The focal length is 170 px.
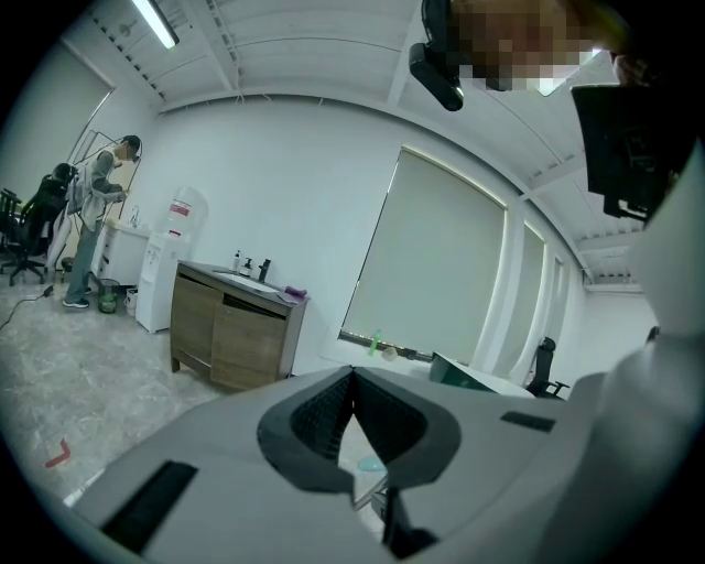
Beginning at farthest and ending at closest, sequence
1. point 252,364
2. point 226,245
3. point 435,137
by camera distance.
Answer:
point 435,137 → point 226,245 → point 252,364

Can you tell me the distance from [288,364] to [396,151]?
2.05 metres

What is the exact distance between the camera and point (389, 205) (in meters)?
1.52

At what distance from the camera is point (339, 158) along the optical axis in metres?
1.30

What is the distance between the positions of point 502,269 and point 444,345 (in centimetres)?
115.6

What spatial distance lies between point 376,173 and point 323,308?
4.158ft

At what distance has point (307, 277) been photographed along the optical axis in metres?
1.28

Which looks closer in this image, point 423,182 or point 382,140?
point 382,140

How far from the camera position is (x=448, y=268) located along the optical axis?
1566mm

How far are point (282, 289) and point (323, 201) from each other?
30.98 inches

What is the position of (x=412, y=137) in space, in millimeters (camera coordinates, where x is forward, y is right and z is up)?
(1361, 642, 1548)

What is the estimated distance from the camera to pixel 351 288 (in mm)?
1313

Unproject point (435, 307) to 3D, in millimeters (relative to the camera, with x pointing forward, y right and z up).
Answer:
(1558, 841, -238)

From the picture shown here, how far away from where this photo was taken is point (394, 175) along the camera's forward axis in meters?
1.52

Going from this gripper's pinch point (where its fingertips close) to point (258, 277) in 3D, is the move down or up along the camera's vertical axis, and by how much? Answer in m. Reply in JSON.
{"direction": "up", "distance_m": 0.111}

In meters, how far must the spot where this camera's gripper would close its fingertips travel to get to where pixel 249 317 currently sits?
0.84

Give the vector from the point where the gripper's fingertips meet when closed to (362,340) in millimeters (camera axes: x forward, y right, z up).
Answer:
(1490, 106, -509)

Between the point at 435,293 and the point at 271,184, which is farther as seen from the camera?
the point at 435,293

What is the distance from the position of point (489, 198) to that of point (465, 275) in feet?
3.68

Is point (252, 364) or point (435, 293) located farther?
point (435, 293)

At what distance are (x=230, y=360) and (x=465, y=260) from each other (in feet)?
7.08

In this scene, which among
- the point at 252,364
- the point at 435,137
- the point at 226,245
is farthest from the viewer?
the point at 435,137

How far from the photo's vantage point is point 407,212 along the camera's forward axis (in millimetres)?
1529

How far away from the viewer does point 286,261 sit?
50.02 inches

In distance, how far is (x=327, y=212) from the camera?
4.242 ft

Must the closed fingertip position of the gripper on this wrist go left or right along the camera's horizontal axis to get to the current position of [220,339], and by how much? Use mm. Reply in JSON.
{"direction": "left", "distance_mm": 693}

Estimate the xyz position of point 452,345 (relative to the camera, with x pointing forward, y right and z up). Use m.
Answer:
(1.581, 1.083, -0.659)
